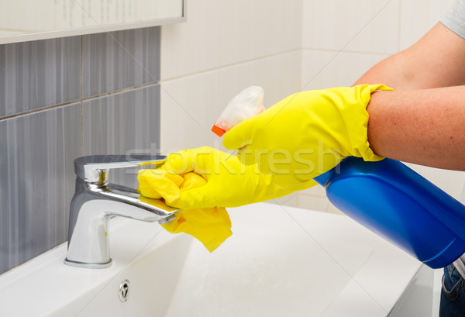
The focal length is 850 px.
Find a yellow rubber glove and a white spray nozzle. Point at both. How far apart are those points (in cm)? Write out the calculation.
Yellow rubber glove: at (218, 180), depth: about 117.7 cm
White spray nozzle: at (240, 109), depth: about 110.1 cm
Gap across the image: about 10.0 cm
Depth gap = 117.7 - 110.1 = 7.6 cm
Total distance = sqrt(gap across the image^2 + depth gap^2) = sqrt(10.0^2 + 7.6^2) = 12.6 cm
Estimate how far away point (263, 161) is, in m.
1.093
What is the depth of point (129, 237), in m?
1.284
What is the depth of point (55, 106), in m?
1.163
